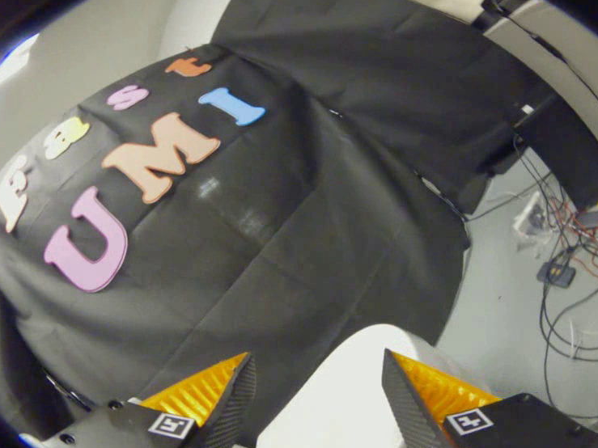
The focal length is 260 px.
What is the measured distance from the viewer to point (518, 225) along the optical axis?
0.619 m

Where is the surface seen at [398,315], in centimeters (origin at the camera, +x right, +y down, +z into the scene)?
(31.4, 33.0, 75.0)

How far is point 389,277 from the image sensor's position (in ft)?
2.654

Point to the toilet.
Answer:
(332, 430)

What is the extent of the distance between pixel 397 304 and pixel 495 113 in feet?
3.036

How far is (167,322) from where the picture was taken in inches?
23.19

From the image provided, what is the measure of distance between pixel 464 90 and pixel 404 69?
25.7 cm

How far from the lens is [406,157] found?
3.501ft

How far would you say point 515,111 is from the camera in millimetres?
669

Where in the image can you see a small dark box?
(556, 274)

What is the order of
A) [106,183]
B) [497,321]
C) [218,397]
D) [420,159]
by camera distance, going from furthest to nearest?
[420,159] > [106,183] > [497,321] > [218,397]

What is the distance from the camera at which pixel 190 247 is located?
0.693 meters

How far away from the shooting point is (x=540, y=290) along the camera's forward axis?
42.6 centimetres

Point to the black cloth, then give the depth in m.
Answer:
(284,260), 0.749 m

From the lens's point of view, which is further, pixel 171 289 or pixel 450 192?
pixel 450 192

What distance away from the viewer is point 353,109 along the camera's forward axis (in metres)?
1.069

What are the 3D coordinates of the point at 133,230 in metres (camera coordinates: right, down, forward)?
(-0.482, 0.007, 0.663)

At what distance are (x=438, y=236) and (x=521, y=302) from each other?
0.486 m

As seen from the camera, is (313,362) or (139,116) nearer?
(313,362)

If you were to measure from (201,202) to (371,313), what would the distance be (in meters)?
0.638
